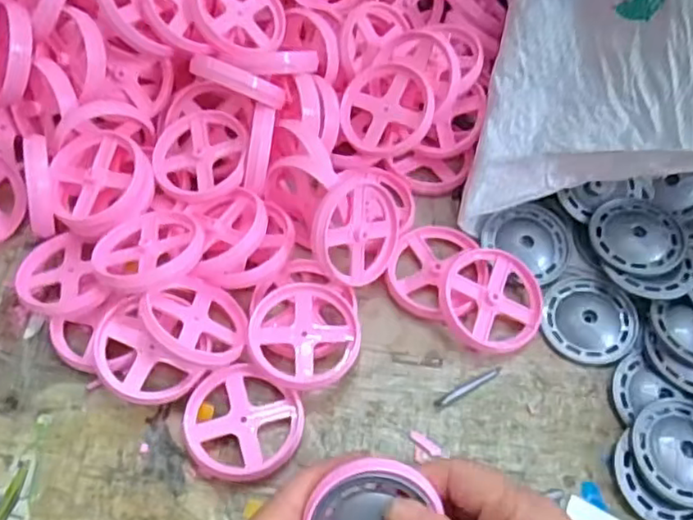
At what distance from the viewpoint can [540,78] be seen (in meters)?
0.44

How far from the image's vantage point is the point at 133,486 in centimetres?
35.4

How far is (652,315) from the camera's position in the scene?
0.40m

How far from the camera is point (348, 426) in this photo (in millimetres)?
373

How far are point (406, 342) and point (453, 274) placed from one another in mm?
51

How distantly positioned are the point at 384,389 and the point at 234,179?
16.1 centimetres

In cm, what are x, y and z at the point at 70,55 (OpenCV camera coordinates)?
(-18.2, -13.5, 43.3)

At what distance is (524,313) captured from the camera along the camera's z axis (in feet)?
1.32

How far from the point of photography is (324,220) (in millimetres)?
373

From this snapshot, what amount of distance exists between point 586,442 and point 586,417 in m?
0.01

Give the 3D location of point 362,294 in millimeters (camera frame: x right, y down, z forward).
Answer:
(11, 22, 422)

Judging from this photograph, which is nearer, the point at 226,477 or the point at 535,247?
the point at 226,477

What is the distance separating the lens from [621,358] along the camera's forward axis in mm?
392

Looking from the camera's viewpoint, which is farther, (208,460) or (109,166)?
(109,166)

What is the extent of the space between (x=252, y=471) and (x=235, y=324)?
88 millimetres

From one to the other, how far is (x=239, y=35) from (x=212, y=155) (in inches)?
3.99

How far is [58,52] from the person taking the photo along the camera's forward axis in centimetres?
43.4

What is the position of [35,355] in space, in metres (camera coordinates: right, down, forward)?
(-0.186, 0.057, 0.392)

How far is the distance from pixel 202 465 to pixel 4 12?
30.6cm

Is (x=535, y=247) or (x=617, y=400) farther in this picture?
(x=535, y=247)

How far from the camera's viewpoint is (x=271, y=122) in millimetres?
412
